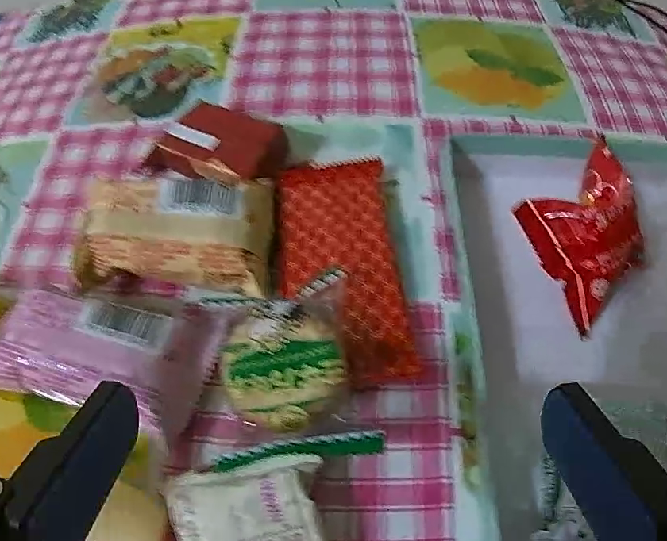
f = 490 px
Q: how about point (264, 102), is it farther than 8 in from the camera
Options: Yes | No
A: Yes
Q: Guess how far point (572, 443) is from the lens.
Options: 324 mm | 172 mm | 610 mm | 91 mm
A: 91 mm
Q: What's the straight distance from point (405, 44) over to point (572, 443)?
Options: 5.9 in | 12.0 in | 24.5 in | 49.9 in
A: 12.0 in
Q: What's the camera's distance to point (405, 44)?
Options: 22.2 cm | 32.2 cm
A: 32.2 cm
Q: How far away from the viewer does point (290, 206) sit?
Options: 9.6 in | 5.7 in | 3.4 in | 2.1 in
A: 9.6 in
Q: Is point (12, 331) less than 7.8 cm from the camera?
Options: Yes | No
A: No
